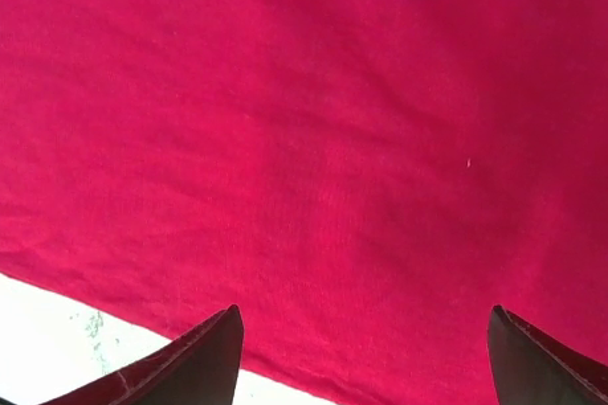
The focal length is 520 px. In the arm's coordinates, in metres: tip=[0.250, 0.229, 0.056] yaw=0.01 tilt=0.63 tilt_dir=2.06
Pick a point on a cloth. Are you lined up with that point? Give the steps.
Cloth: at (362, 138)
Going straight down, the gripper lands at: (403, 272)
Offset right in the image ≈ -0.015 m
Offset up in the image ≈ 0.048 m
Image right, in the arm's axes = (cos(yaw), sin(yaw)) = (cos(0.01), sin(0.01)) = (1.000, 0.010)
Image up, in the arm's axes = (-sin(yaw), cos(yaw)) = (-0.010, 1.000)
Move = offset right × image right + offset up × image up = -0.015 × (1.000, 0.010) + 0.048 × (-0.010, 1.000) = (-0.015, 0.048) m
New position = tip + move = (0.250, 0.229) + (-0.015, 0.048) = (0.235, 0.277) m
Length of the move = √((-0.015)² + 0.048²) = 0.050 m
Lined up (within 0.02 m)? 0.050 ≥ 0.02, so no
